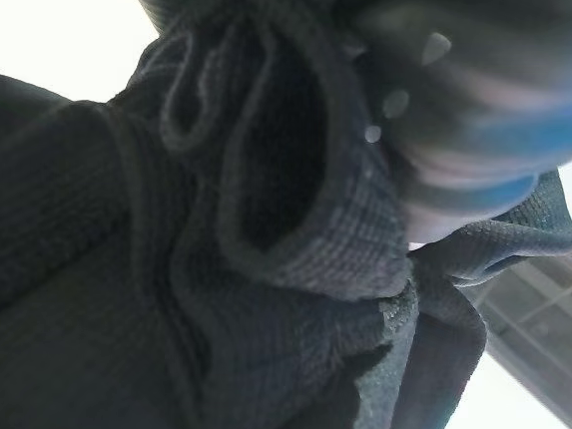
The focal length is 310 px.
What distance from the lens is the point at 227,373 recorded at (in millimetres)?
51

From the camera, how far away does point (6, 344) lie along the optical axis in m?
0.044

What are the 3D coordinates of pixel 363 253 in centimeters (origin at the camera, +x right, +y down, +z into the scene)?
(1.6, 0.8, 6.1)

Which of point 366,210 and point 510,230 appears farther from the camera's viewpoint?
point 510,230

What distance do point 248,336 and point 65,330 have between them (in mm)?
29

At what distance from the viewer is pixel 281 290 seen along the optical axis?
57 millimetres

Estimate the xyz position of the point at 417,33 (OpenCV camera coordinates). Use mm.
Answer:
(20, -27, 47)

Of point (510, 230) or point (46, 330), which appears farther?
point (510, 230)

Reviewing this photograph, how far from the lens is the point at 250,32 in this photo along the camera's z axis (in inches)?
2.29

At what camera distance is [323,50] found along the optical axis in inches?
2.13

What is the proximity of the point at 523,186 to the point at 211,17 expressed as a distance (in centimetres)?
7.4

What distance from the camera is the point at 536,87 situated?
0.154 ft

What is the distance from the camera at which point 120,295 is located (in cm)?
5.7

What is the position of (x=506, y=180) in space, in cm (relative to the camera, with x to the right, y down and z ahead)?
(4.7, -0.7, 6.4)

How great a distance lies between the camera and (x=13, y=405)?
0.041m

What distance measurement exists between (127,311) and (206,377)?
1.8cm

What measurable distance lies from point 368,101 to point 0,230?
6.2 cm

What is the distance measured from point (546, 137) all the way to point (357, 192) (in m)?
0.034

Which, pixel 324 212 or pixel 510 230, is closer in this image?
pixel 324 212

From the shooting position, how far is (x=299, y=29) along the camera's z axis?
0.178ft
